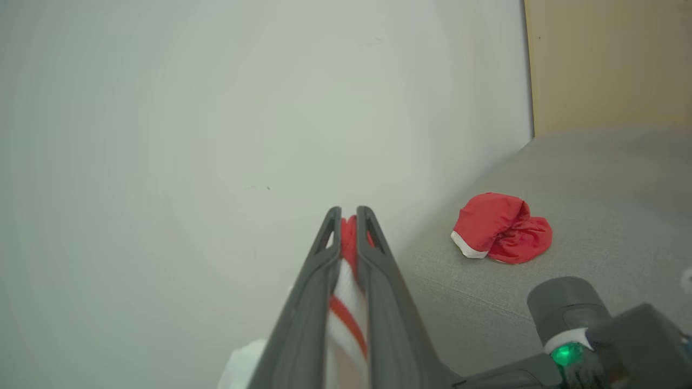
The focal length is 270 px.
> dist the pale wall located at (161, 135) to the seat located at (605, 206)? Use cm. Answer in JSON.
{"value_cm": 92.1}
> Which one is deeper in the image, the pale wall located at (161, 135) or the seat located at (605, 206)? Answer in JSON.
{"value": "seat"}
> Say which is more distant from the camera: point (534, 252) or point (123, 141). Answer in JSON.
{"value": "point (534, 252)"}
